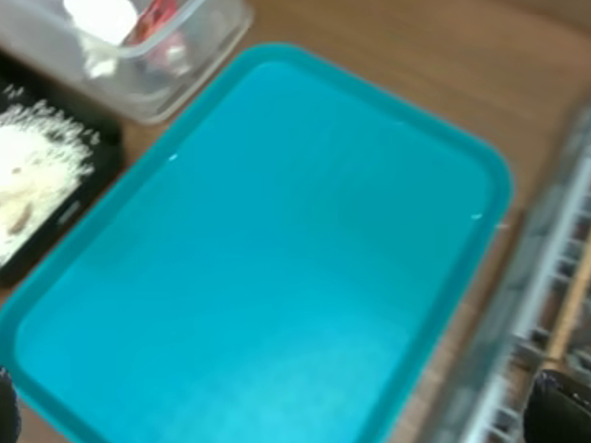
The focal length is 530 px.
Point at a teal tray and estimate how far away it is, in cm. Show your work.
Pixel: (214, 338)
Endpoints: (98, 205), (418, 375)
Span in the image = √((418 - 98)² + (375 - 205)²) = 362 px
Actual span ≈ 30.3 cm
Depth = focal length · actual span / span in the image = 530 · 30.3 / 362 = 44.4 cm
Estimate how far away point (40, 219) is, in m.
0.471
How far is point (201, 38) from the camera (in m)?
0.525
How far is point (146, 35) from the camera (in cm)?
56.2
